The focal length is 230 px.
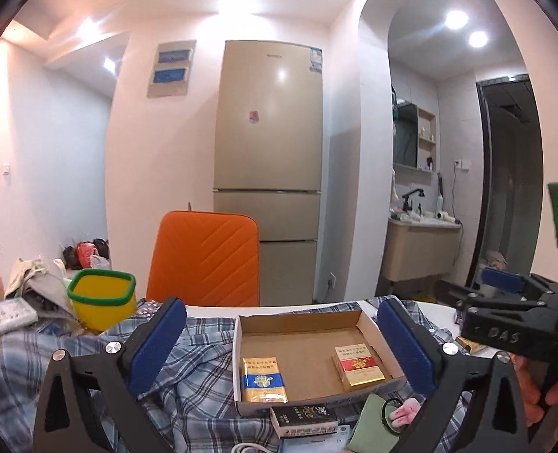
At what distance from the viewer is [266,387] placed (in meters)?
0.24

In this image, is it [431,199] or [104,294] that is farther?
[431,199]

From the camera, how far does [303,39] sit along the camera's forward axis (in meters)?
1.36

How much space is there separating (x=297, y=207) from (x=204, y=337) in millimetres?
831

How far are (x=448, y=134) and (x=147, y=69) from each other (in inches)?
104.73

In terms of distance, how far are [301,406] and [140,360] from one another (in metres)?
0.23

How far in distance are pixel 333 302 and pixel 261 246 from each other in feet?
2.41

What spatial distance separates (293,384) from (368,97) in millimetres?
1406

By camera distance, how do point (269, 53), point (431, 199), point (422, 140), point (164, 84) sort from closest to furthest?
point (269, 53)
point (164, 84)
point (422, 140)
point (431, 199)

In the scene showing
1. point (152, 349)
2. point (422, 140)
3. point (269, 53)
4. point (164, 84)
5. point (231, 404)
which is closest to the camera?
point (152, 349)

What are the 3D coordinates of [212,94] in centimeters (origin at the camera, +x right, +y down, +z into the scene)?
(-46.5, -92.4, 135.5)

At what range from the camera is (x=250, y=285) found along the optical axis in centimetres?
61.1

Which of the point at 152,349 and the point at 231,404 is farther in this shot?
the point at 231,404

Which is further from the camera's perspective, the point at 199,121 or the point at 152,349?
the point at 199,121

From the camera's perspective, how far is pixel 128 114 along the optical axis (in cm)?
125.7

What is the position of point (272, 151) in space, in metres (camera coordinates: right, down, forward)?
(-0.031, -0.349, 1.026)

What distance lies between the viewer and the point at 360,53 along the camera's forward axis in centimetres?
105.1

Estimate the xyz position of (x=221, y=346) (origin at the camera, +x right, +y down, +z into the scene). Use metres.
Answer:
(-0.096, 0.200, 0.335)

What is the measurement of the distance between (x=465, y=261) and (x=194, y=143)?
7.724ft

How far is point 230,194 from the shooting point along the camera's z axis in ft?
3.38

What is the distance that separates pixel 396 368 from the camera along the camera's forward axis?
10.29 inches

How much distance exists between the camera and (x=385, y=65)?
108.7cm

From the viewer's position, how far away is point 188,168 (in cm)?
143.5
